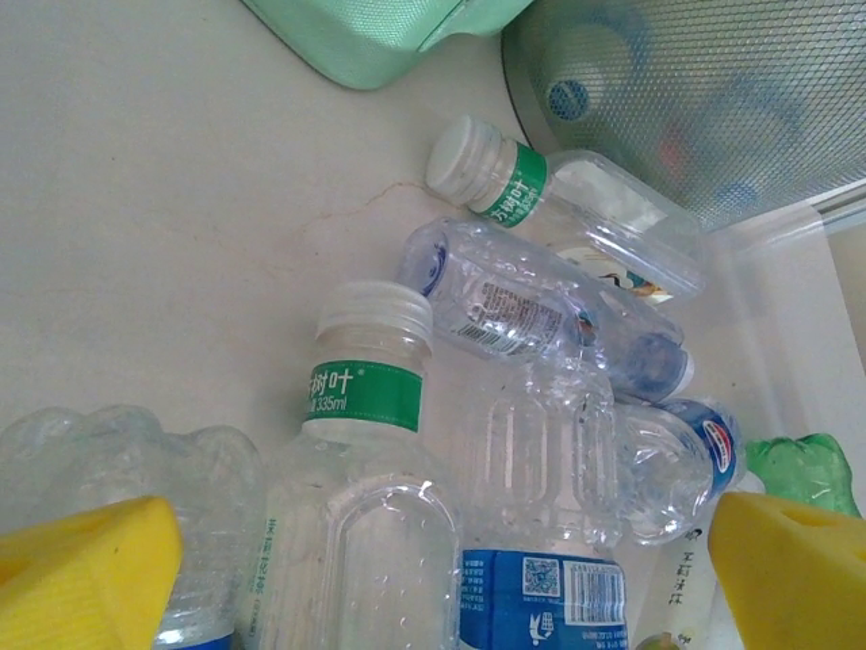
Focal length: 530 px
Based on the photo, the length of the green label near (371, 392) is estimated at 34 mm.
A grasp on the green label near (371, 392) requires a jaw opening of about 17 mm.
